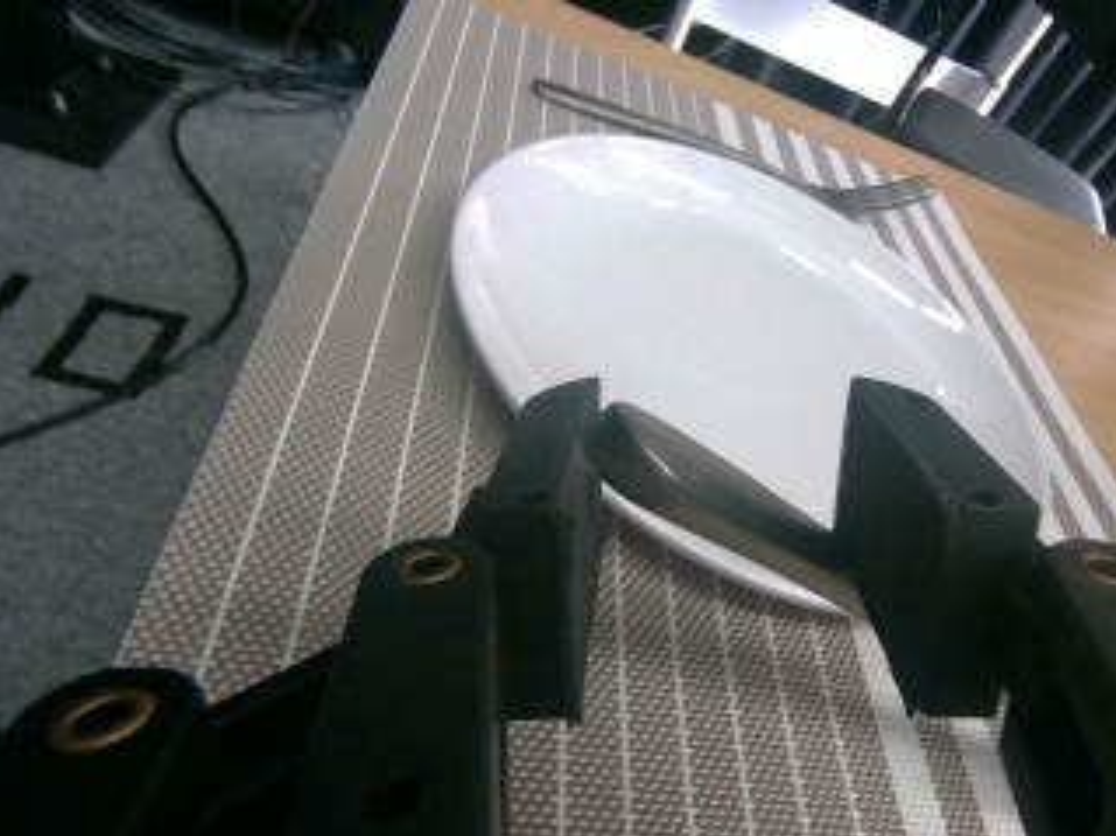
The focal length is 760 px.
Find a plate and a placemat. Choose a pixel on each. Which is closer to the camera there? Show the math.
Plate: at (701, 285), depth ≈ 26.7 cm
Placemat: at (348, 459), depth ≈ 16.8 cm
Compare the depths: 16.8 < 26.7
Closer to the camera: placemat
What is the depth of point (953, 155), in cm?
111.3
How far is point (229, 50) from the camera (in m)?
1.360
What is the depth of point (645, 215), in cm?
28.0
